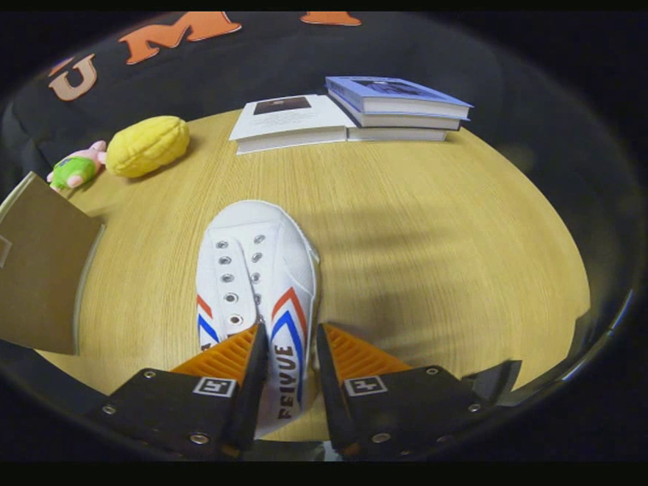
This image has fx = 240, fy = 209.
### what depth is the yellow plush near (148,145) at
Looks like 25.7cm.

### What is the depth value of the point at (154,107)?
It's roughly 47.2cm from the lens.

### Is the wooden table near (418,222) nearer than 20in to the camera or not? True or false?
True.

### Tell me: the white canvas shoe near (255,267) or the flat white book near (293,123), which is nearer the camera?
Looks like the white canvas shoe.

